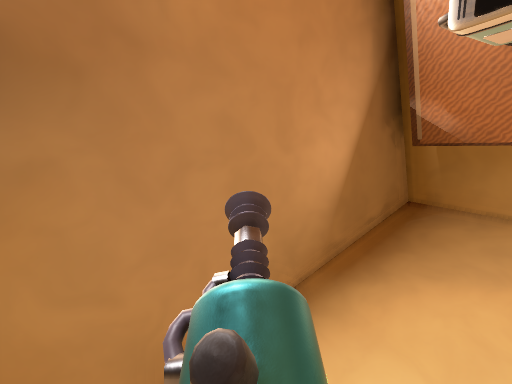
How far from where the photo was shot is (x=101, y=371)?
1.454 metres

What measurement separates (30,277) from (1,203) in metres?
0.404

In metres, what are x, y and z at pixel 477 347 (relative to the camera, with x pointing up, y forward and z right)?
(-0.901, 1.348, 1.284)

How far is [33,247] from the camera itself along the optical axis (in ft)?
3.920

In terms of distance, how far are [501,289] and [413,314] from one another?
2.050 feet

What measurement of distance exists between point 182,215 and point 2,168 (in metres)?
0.878

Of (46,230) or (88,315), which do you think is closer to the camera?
(46,230)

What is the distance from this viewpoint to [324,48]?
1904 mm

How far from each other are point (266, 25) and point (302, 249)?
180.9cm

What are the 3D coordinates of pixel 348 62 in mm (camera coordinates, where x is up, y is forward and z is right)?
(1146, 2058, 818)

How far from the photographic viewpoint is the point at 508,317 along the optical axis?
56.79 inches

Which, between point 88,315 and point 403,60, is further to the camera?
point 403,60

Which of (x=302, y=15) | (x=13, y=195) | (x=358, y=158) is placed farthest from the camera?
(x=358, y=158)

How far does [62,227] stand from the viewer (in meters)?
1.241

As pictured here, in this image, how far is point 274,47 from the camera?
1.682 m

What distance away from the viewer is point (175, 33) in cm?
135.6

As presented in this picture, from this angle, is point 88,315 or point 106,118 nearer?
point 106,118

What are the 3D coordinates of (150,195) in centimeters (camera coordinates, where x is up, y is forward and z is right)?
(-2.2, 143.1, -64.9)

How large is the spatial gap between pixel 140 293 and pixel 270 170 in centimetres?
123.5

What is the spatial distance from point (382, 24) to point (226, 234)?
2.408 meters

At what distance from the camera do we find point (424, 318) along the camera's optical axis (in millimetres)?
1580

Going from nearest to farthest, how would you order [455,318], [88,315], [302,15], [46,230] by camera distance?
[46,230]
[88,315]
[455,318]
[302,15]

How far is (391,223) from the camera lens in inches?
103.20
